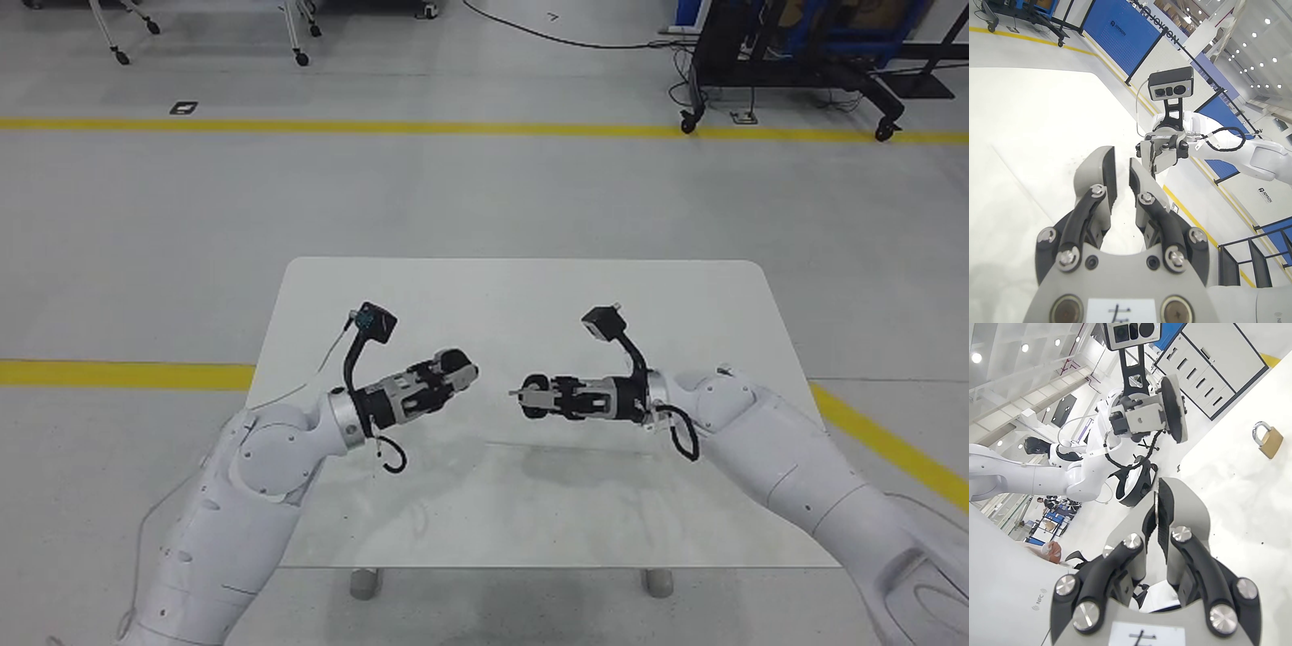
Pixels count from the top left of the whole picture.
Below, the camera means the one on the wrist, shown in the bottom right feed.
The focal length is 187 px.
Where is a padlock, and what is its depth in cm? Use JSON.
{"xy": [1267, 440], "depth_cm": 31.1}
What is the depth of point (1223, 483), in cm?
39.6
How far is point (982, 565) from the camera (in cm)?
30.2
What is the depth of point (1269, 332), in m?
2.06
